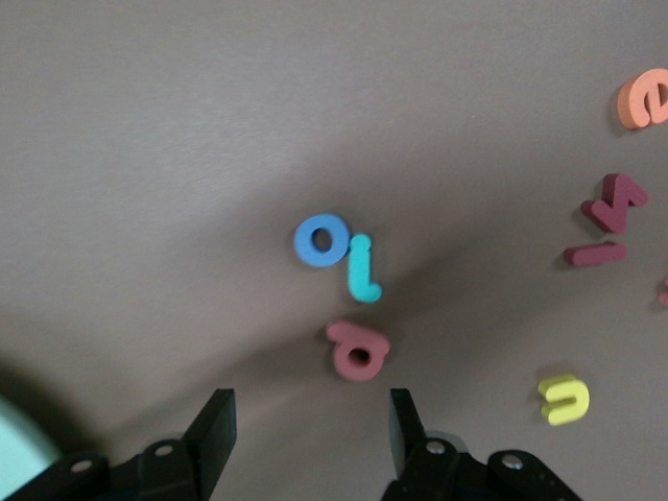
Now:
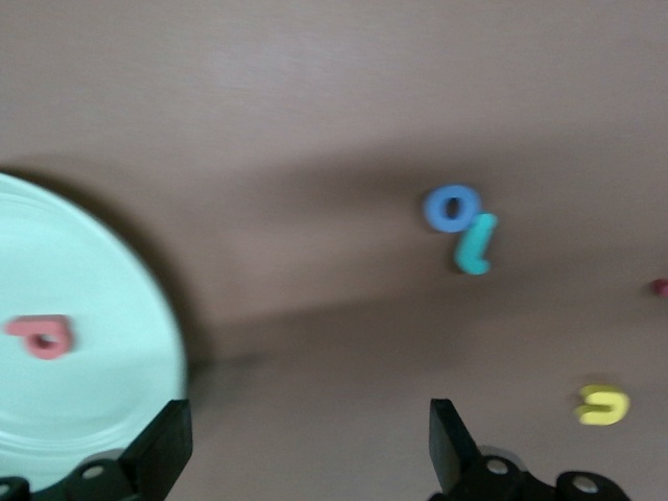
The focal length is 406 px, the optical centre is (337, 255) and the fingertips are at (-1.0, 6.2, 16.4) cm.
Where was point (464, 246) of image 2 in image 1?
[352, 275]
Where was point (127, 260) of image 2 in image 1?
out of view
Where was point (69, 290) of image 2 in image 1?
out of view
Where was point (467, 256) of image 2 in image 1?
[358, 285]
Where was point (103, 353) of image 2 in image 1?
out of view
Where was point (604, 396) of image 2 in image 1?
[562, 388]
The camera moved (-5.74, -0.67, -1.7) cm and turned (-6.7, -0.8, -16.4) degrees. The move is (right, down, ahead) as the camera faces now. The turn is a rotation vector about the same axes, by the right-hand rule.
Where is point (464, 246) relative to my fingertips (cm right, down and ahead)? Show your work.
In image 1: (352, 275)
Lens distortion: small
With the camera's turn undone = (352, 275) rotated by (6.7, 0.8, 16.4) degrees = (358, 232)
Disparity in x = 358 − 464 = -106 px
Pixels from centre = 358 − 337 = 21 px
Depth = (focal length × move right − pixels from centre × move ahead) ÷ disparity = (406 × (-5.74) − 21 × (-1.7)) ÷ (-106) = (-2330.44 − (-35.7)) ÷ (-106) = -2294.74 ÷ (-106) = 21.6 cm
Right of the camera = (x − centre x) × depth ÷ focal length = (464 − 337) × 21.6 ÷ 406 = 6.8 cm
Down from the camera = (y − centre y) × depth ÷ focal length = (246 − 255) × 21.6 ÷ 406 = -0.5 cm
Offset = (right, down, depth) − fingertips = (6.8, -0.5, 21.6) − (-1.0, 6.2, 16.4) = (7.8, -6.7, 5.2) cm
Would closing now pinch that exact spot? no
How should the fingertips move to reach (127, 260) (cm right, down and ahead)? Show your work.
In image 1: out of view, so can't triangulate
Depth ≈ 19.2 cm
Right of the camera = (x − centre x) × depth ÷ focal length = (127 − 337) × 19.2 ÷ 406 = -9.9 cm
Down from the camera = (y − centre y) × depth ÷ focal length = (260 − 255) × 19.2 ÷ 406 = 0.2 cm
Offset = (right, down, depth) − fingertips = (-9.9, 0.2, 19.2) − (-1.0, 6.2, 16.4) = (-8.9, -6.0, 2.8) cm
Would closing now pinch that exact spot? no
